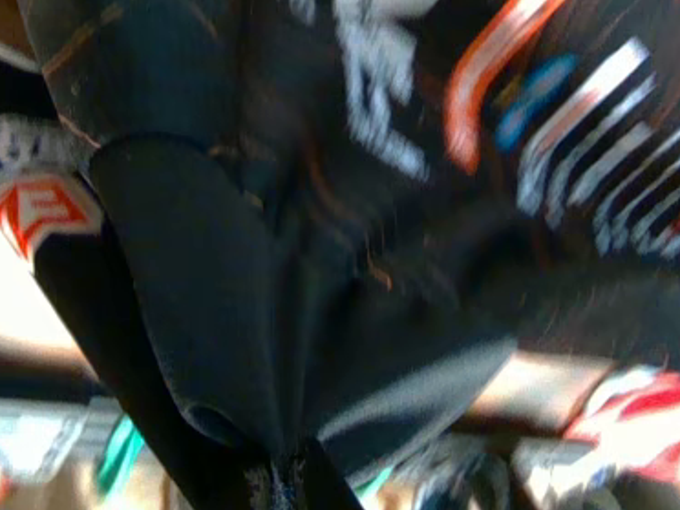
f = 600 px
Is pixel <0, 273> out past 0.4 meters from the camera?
No
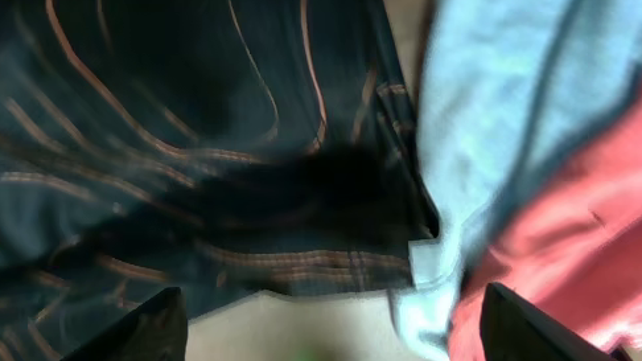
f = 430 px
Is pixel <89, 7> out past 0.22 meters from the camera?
No
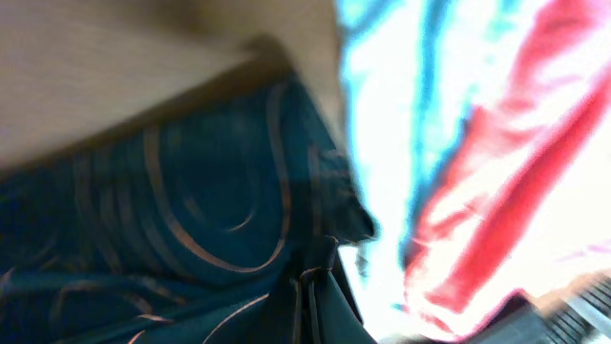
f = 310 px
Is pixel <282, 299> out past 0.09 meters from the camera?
No
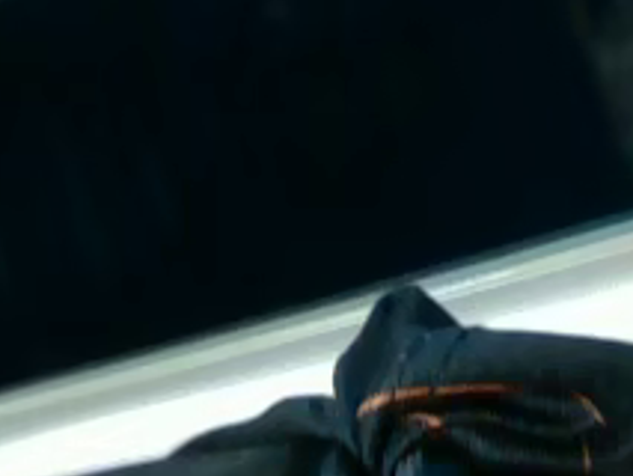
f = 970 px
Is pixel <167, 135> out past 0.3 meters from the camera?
Yes
